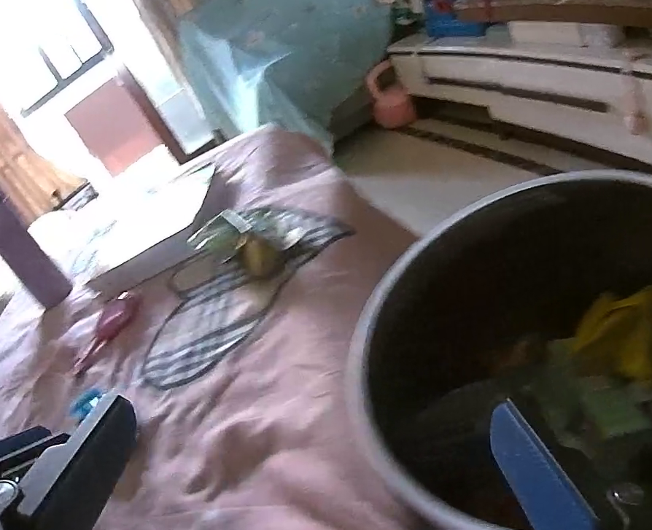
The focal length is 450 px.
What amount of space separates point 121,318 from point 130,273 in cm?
7.5

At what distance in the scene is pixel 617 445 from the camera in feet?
0.603

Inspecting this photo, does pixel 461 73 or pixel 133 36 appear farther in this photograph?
pixel 133 36

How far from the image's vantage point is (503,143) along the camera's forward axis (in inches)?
50.21

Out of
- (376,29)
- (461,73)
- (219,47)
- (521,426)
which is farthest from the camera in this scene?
(219,47)

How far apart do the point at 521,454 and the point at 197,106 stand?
8.038ft

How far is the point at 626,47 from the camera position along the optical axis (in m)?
0.749

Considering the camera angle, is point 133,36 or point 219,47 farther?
point 133,36

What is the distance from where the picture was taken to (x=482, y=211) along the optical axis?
250 mm

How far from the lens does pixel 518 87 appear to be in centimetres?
106.9

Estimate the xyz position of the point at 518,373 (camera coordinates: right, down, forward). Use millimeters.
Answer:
(125, 70, 266)

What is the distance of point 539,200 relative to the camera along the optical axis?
0.788 feet

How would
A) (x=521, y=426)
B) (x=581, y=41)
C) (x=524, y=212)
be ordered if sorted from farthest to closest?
1. (x=581, y=41)
2. (x=524, y=212)
3. (x=521, y=426)

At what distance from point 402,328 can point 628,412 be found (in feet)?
0.445

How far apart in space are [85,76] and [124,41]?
1.365 metres

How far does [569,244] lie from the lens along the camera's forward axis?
0.796 feet

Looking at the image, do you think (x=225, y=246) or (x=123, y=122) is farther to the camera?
(x=123, y=122)

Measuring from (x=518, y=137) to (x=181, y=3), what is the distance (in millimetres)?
1875

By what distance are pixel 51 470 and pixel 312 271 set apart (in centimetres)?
24.5

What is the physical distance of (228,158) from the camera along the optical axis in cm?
62.1

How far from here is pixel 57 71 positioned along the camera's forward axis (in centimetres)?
299.7

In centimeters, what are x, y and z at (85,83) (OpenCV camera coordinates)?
(-197.7, -152.0, 312.7)

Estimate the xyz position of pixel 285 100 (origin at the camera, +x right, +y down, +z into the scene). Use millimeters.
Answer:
(-140, -580, 1513)
